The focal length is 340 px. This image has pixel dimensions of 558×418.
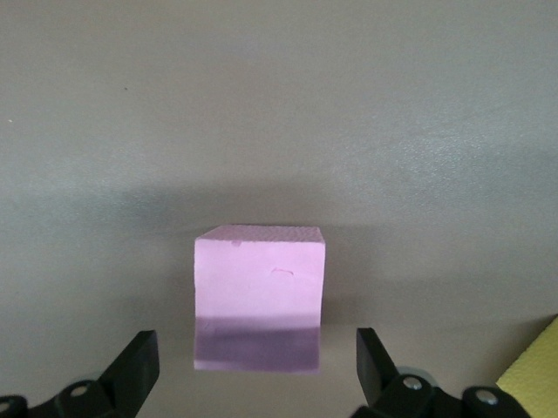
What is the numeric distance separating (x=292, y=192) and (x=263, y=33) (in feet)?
0.323

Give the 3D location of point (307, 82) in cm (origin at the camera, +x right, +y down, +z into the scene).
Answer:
(1.6, -7.8, 20.4)

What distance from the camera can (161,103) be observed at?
8.27 inches

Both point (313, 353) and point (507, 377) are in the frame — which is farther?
point (507, 377)

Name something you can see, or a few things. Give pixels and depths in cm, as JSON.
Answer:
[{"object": "yellow block", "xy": [532, 374], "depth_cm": 19.2}, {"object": "pink block", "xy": [259, 287], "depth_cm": 15.5}]

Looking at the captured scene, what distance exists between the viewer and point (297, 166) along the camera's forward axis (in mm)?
208

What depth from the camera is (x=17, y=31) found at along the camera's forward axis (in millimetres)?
212

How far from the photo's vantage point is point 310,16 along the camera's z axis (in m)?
0.201

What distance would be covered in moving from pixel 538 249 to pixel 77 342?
30.2 centimetres

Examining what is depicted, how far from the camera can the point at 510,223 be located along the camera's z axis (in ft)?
0.666

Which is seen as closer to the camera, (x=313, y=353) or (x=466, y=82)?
(x=313, y=353)

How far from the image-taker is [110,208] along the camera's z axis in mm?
217

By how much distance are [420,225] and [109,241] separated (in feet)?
0.651

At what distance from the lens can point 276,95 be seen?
20.6 cm

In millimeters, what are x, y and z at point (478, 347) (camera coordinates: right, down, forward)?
(124, 86, 209)

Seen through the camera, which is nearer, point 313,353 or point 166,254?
point 313,353

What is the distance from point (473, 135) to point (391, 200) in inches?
2.44

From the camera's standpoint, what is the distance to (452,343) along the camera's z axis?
0.690 ft
